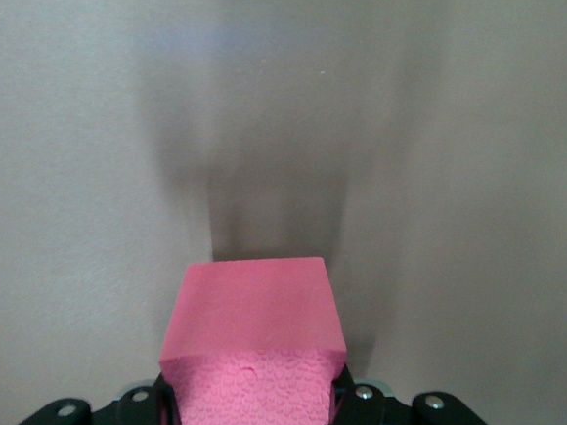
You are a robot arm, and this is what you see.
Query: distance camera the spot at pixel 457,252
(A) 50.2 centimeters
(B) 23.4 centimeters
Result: B
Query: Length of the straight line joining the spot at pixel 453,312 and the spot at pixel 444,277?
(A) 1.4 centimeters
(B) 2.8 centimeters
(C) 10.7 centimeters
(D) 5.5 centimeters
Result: B
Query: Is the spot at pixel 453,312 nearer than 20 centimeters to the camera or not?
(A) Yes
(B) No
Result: B
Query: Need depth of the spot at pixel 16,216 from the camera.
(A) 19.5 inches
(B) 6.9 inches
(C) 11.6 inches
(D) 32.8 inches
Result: B
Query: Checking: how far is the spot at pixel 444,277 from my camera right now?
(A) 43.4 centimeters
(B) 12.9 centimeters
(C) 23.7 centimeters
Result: C
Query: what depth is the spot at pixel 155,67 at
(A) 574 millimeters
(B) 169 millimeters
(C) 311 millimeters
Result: B
